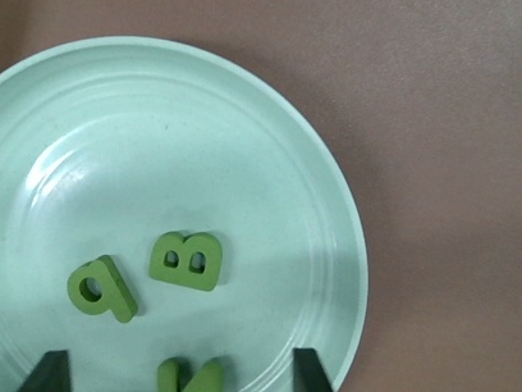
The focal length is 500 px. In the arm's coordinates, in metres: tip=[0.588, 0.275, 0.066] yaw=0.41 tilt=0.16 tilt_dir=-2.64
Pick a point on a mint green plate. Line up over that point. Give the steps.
Mint green plate: at (106, 144)
Where the gripper would land: (210, 298)
Error right in the image ≈ -0.047 m
Error up in the image ≈ 0.070 m
Image right, in the arm's axes = (cos(yaw), sin(yaw)) = (cos(0.41), sin(0.41)) = (0.917, 0.399)
Image up, in the arm's axes = (-sin(yaw), cos(yaw)) = (-0.399, 0.917)
Move = error right · image right + error up · image up = -0.047 · (0.917, 0.399) + 0.070 · (-0.399, 0.917) = (-0.071, 0.045) m
New position = tip + move = (0.588, 0.275) + (-0.071, 0.045) = (0.517, 0.320) m
Length of the move = √((-0.071)² + 0.045²) = 0.084 m
Lined up to begin with (within 0.02 m)? 0.084 ≥ 0.02, so no
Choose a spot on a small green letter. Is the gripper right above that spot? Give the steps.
Small green letter: at (99, 291)
Where the gripper would land: (210, 298)
Error right in the image ≈ -0.053 m
Error up in the image ≈ 0.001 m
Image right, in the arm's axes = (cos(yaw), sin(yaw)) = (cos(0.41), sin(0.41)) = (0.917, 0.399)
Image up, in the arm's axes = (-sin(yaw), cos(yaw)) = (-0.399, 0.917)
Move = error right · image right + error up · image up = -0.053 · (0.917, 0.399) + 0.001 · (-0.399, 0.917) = (-0.049, -0.020) m
New position = tip + move = (0.588, 0.275) + (-0.049, -0.020) = (0.539, 0.255) m
Length of the move = √((-0.049)² + (-0.020)²) = 0.053 m
Lined up (within 0.02 m)? 0.053 ≥ 0.02, so no
